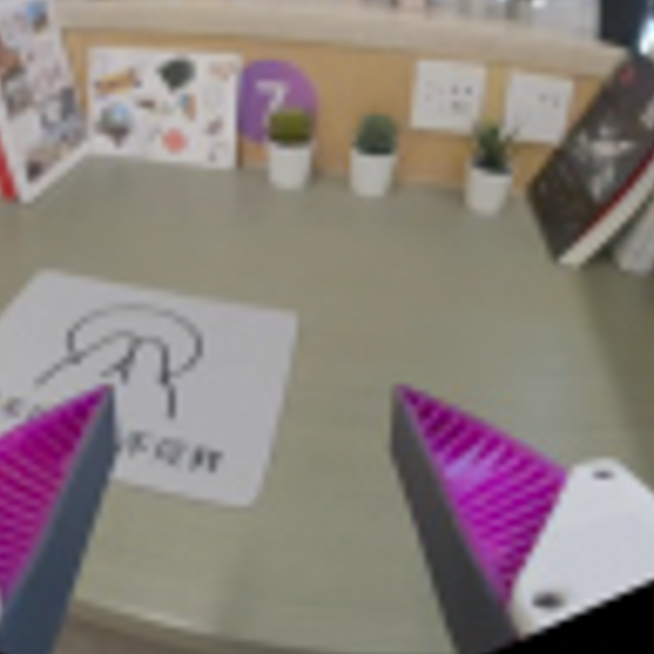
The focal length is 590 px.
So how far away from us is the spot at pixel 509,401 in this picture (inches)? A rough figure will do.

18 in

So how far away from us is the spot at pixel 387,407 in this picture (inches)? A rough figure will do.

18 in

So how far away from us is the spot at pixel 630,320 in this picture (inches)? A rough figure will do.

22 in

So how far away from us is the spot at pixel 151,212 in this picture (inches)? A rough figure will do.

25 in

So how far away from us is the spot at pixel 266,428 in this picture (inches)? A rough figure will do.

17 in

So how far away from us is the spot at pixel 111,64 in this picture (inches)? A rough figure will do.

27 in

